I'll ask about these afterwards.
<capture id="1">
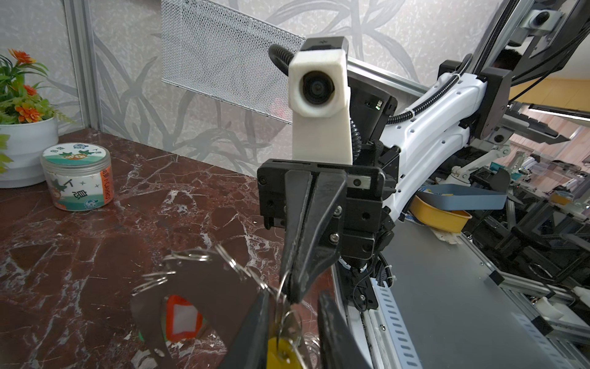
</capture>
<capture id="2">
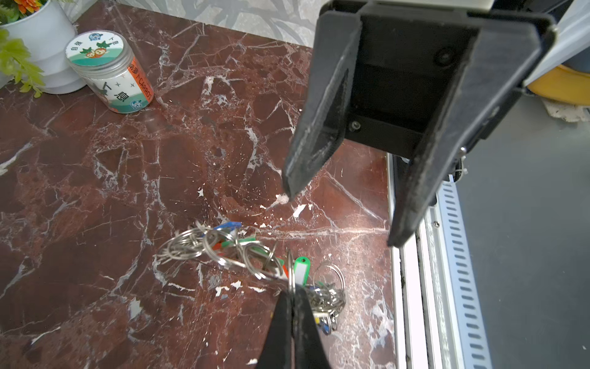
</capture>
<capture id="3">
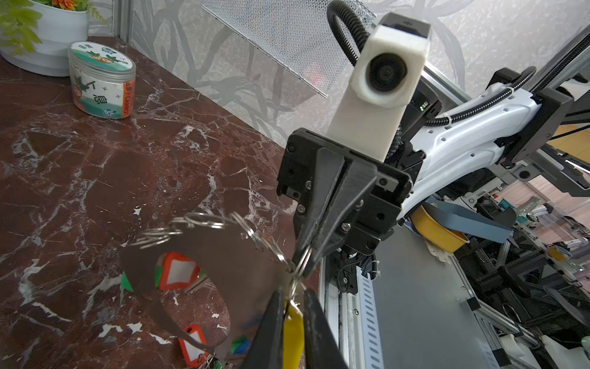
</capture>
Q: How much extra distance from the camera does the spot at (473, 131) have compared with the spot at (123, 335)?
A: Looks like 7.5 centimeters.
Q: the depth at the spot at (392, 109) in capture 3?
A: 13.5 centimeters, roughly.
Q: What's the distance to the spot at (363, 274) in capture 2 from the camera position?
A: Somewhere near 30.5 centimeters.
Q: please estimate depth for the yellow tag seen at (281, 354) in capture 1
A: Somewhere near 9.8 centimeters.
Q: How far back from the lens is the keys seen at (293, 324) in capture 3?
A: The depth is 9.0 centimeters.
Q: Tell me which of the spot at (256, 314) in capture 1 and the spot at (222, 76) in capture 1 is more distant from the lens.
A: The spot at (222, 76) in capture 1, by depth.
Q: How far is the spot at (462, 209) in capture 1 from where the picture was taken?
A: Looks like 62.0 centimeters.
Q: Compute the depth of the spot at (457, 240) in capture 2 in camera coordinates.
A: Looks like 34.1 centimeters.
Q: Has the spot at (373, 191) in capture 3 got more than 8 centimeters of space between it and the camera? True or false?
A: true
